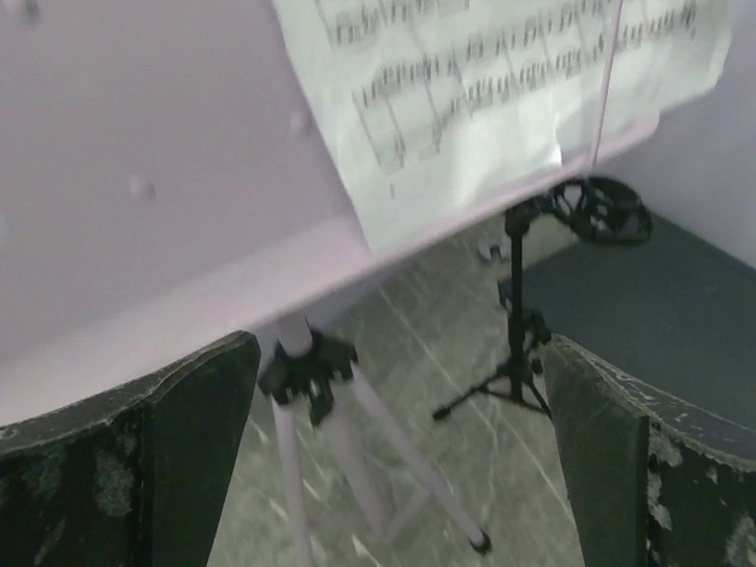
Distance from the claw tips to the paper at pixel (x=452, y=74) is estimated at 5 inches.
